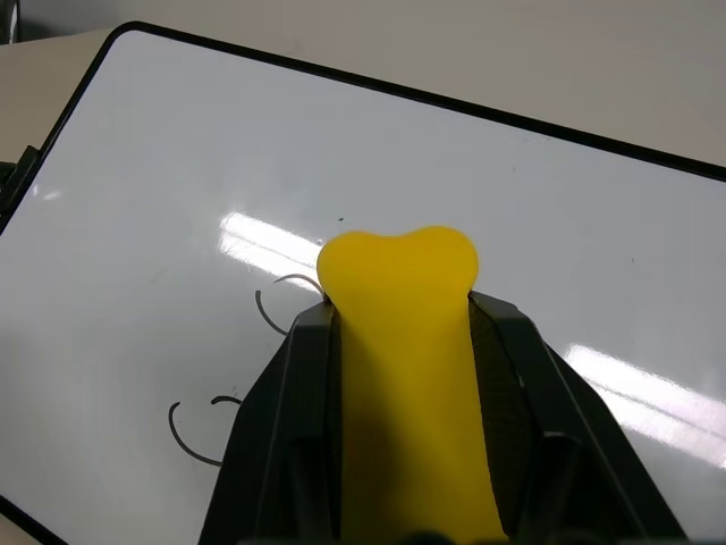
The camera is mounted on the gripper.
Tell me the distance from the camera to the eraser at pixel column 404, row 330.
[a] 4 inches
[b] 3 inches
[a]
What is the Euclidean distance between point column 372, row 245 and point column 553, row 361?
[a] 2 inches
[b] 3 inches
[a]
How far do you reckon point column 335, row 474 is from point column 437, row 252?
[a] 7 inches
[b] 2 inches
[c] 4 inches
[b]
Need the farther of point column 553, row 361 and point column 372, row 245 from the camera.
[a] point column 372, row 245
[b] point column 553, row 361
[a]
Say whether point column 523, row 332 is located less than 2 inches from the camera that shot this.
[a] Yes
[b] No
[b]
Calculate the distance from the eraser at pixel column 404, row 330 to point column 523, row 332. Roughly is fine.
1 inch
